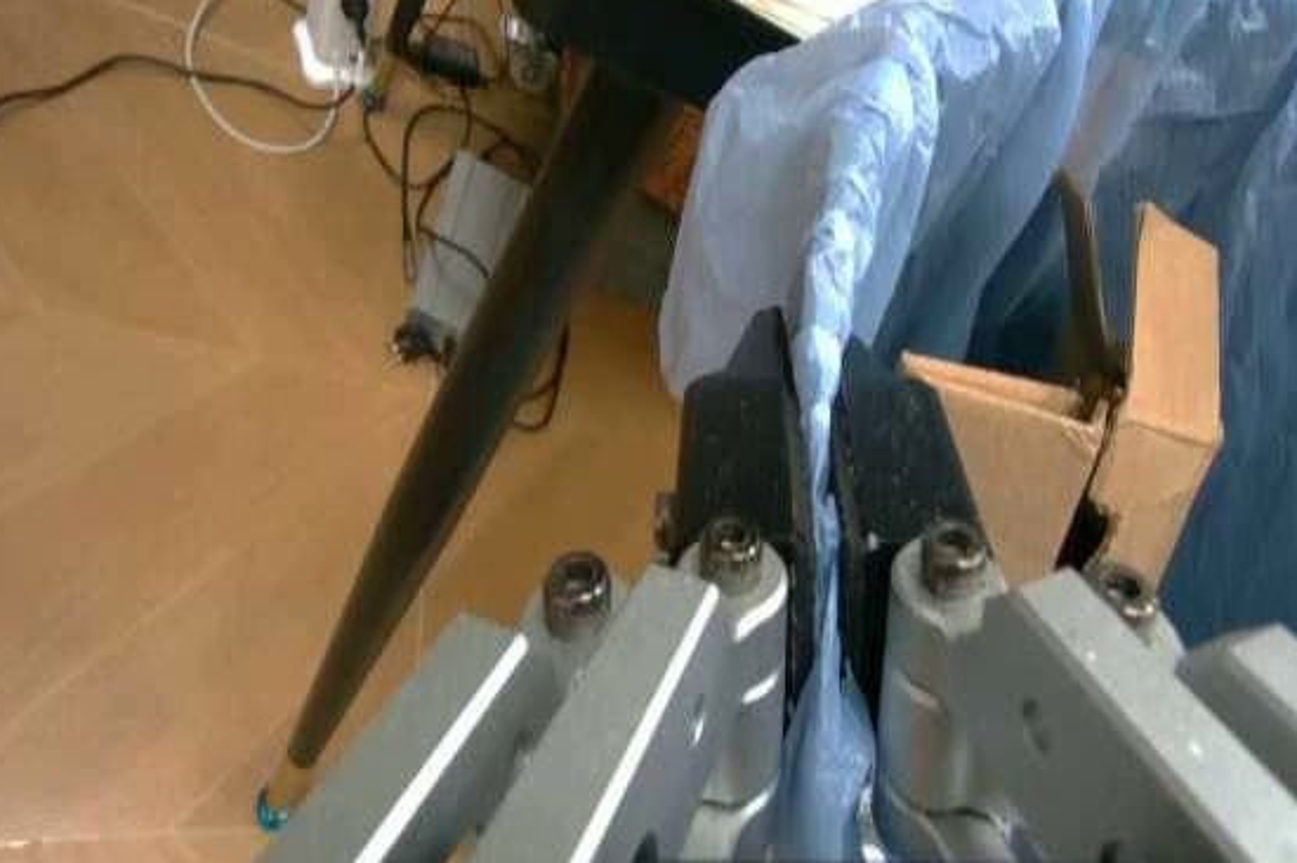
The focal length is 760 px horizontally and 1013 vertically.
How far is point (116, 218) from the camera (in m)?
0.86
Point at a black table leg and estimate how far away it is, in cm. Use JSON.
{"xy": [595, 152], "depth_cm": 35.9}
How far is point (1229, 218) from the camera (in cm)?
22.0
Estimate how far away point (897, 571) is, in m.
0.09
